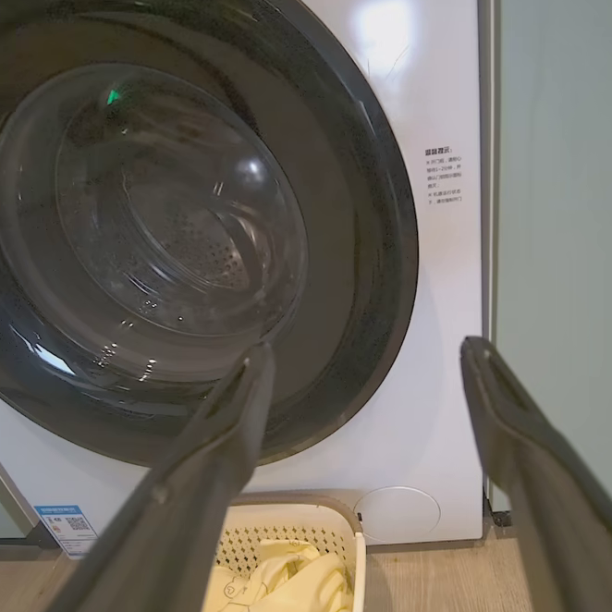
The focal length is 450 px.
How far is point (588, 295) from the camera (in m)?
0.418
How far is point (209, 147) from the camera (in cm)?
37.8
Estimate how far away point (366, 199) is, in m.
0.343
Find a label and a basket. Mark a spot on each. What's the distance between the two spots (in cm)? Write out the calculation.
Label: pixel (442, 161), depth ≈ 36.2 cm
Basket: pixel (302, 517), depth ≈ 53.8 cm
Offset across the image ≈ 39.7 cm
Depth offset = 53.8 - 36.2 = 17.6 cm
Straight-line distance = sqrt(offset across the image^2 + depth offset^2) = sqrt(39.7^2 + 17.6^2) = 43.4 cm
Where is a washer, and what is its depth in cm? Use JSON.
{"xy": [146, 154], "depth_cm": 38.6}
